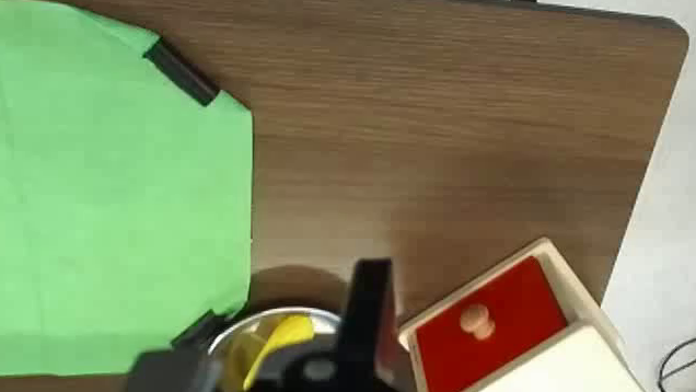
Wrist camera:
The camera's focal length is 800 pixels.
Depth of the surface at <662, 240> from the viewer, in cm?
~144.4 cm

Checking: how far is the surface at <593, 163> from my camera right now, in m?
~0.587 m

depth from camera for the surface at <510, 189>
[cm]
~59.6 cm

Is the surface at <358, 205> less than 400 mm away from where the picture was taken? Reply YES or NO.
NO

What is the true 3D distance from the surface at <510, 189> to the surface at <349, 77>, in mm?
~151 mm

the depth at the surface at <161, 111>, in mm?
~552 mm

